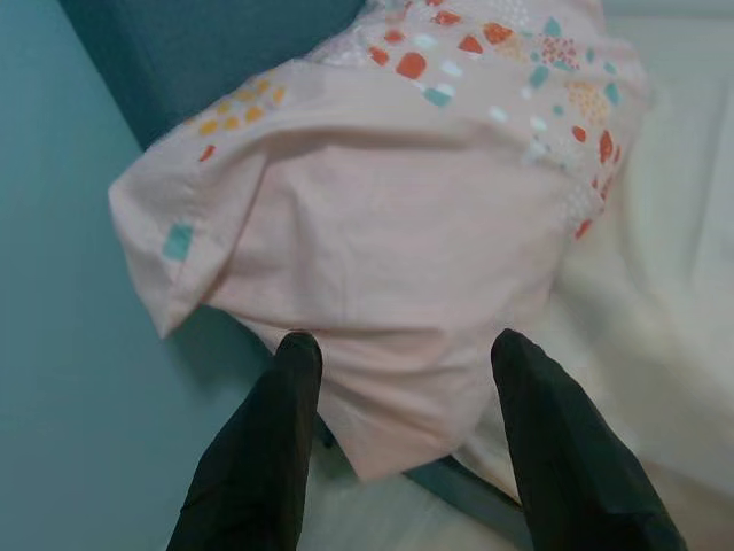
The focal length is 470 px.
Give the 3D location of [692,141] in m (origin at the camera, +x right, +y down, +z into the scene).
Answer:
(0.402, -0.165, 0.587)

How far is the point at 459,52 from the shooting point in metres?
0.442

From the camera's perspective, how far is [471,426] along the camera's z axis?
39.8cm

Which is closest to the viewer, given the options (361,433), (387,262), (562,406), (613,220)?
(562,406)

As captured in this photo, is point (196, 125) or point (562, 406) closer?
point (562, 406)

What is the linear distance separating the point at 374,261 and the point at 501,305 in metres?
0.112

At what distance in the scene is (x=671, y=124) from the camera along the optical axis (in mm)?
619

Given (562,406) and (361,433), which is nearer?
(562,406)

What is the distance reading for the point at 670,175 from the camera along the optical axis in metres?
0.551

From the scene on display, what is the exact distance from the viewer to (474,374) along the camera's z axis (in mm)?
374

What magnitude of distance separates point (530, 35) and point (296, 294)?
363 mm

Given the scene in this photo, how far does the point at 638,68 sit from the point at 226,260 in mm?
553

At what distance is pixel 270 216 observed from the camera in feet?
1.177

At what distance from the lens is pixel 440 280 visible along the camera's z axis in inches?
14.24

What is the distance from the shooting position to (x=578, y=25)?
0.532 metres

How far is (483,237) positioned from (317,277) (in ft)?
0.453

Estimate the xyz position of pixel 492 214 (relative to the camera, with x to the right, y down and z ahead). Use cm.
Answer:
(10.1, -5.0, 39.1)

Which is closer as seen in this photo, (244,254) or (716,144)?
(244,254)

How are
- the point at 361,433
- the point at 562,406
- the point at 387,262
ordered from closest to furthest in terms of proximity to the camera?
the point at 562,406, the point at 387,262, the point at 361,433

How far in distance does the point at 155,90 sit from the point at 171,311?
0.615ft

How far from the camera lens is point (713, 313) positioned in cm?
41.9

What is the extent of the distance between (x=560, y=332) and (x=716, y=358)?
0.400ft

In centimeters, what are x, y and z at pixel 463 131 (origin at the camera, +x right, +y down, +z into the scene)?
(7.6, -11.6, 38.4)
